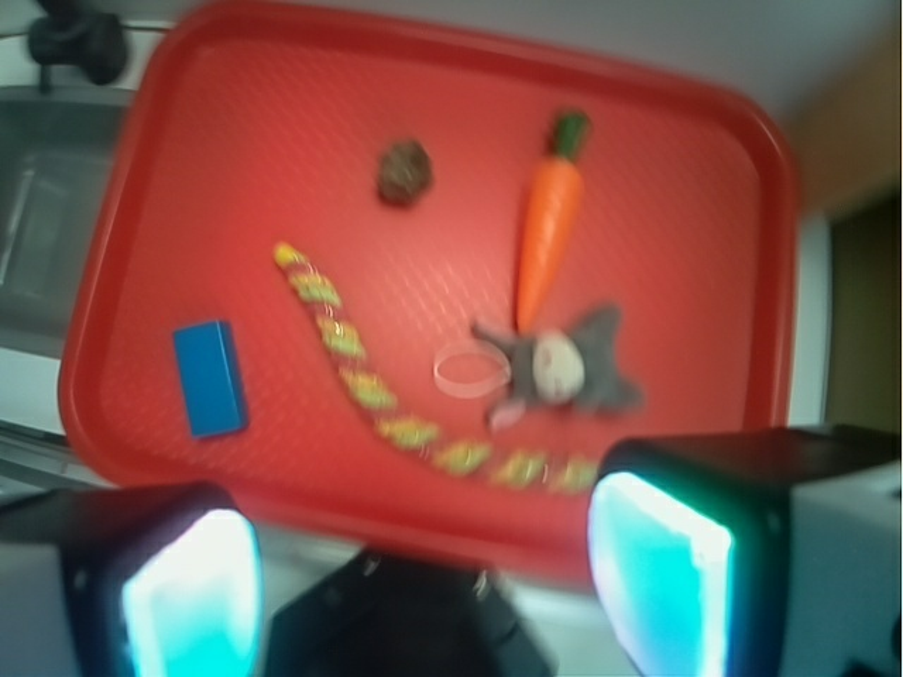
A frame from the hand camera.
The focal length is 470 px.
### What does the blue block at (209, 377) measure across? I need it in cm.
About 3 cm, judging by the image.

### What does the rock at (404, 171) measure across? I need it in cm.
About 3 cm, judging by the image.

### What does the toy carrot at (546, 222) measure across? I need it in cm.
About 3 cm, judging by the image.

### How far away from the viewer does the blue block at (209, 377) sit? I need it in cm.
Roughly 26 cm.

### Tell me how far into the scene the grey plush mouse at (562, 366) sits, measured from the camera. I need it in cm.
About 26 cm.

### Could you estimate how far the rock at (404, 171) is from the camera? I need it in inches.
11 in.

